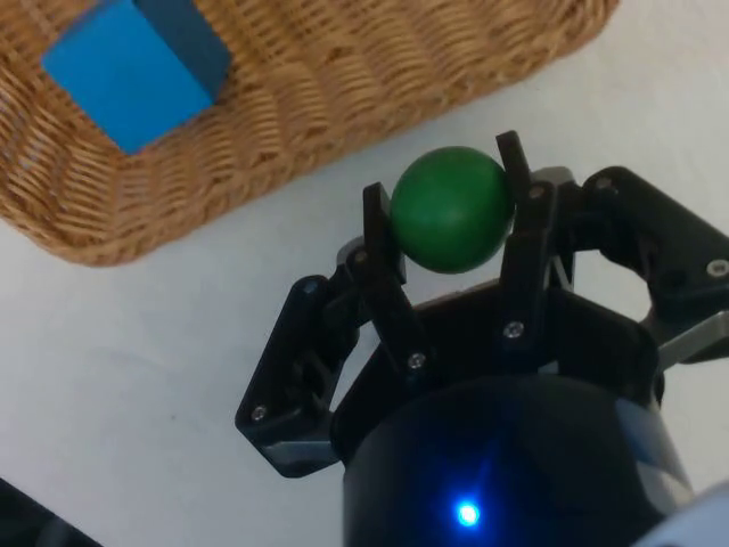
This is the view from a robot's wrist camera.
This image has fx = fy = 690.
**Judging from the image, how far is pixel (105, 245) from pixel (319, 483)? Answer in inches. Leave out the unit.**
11.6

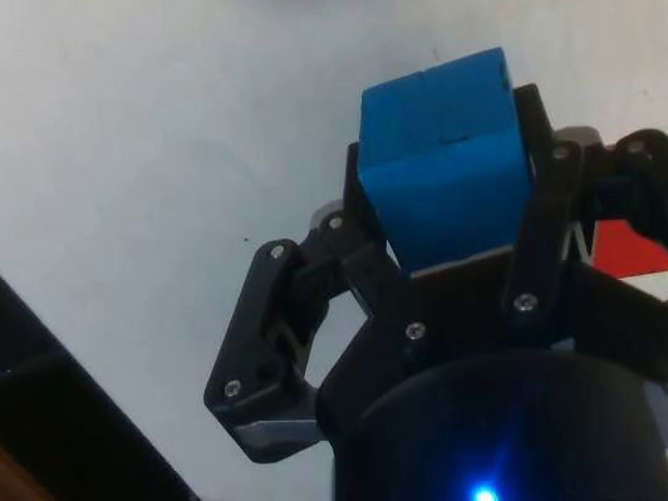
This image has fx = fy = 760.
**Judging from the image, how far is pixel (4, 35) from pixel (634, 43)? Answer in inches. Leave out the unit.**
12.2

